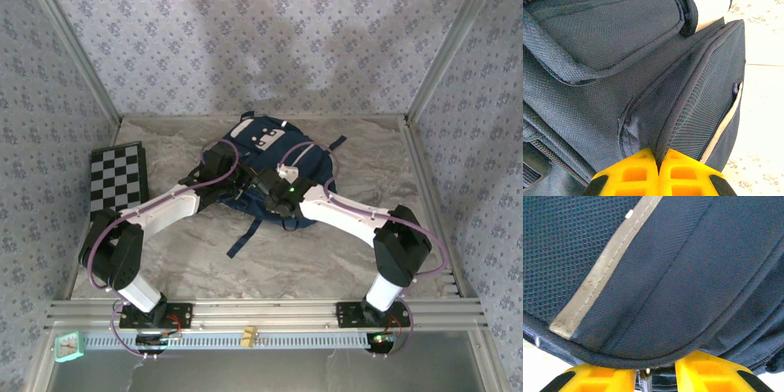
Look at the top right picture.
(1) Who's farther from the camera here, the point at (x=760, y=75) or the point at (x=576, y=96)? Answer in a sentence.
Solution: The farther one is the point at (x=760, y=75).
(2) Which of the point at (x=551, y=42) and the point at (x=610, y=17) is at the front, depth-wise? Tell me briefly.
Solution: Should be the point at (x=551, y=42).
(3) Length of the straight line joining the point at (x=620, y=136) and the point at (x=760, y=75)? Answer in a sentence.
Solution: My estimate is 74.9 centimeters.
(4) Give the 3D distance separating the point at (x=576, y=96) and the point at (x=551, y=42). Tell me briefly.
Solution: 2.8 centimeters
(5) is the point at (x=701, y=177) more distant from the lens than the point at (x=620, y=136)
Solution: no
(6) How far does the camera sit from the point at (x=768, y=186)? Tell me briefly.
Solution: About 53.5 centimeters from the camera.
